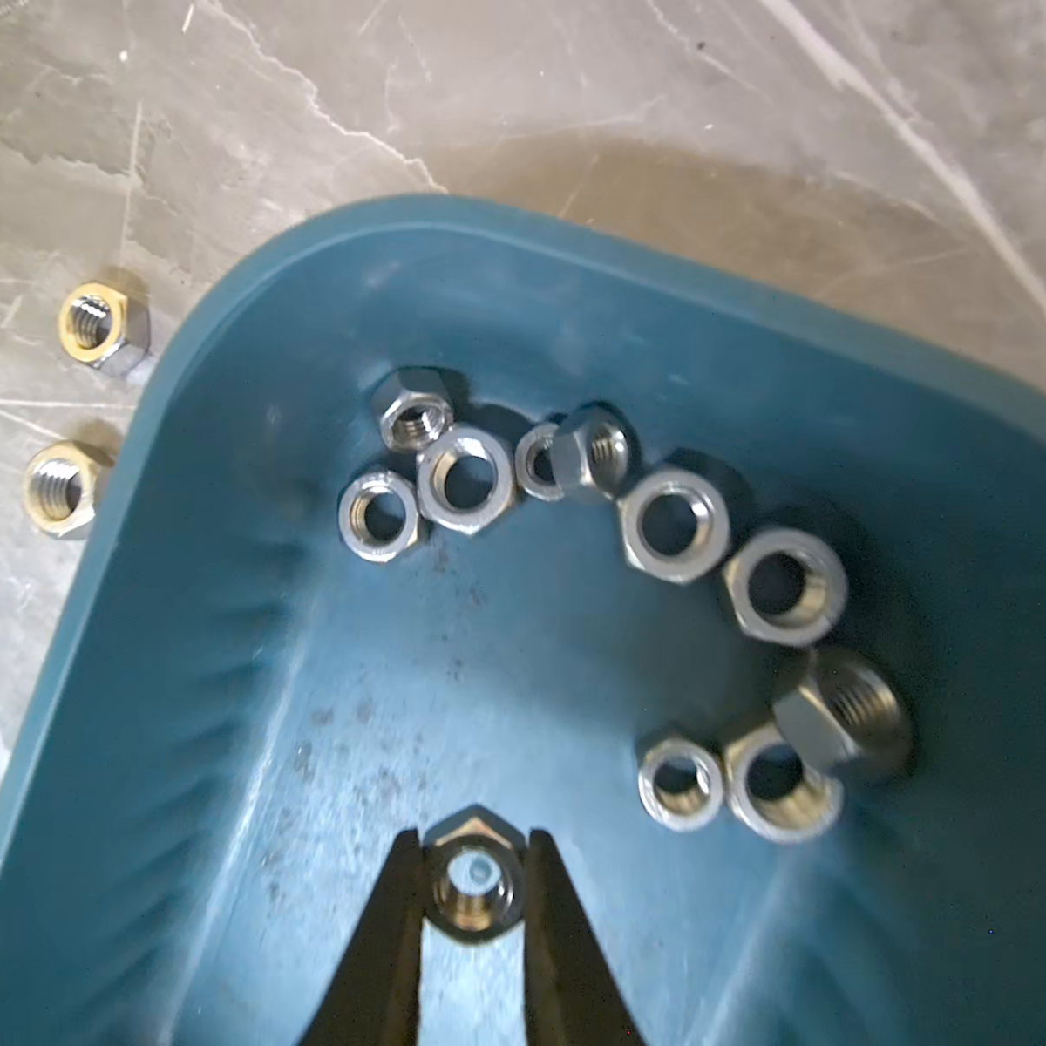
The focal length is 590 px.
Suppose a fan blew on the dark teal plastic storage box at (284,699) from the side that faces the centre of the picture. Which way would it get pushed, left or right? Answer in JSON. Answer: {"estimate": "left"}
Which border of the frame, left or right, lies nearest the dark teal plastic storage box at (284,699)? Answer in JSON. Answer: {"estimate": "left"}
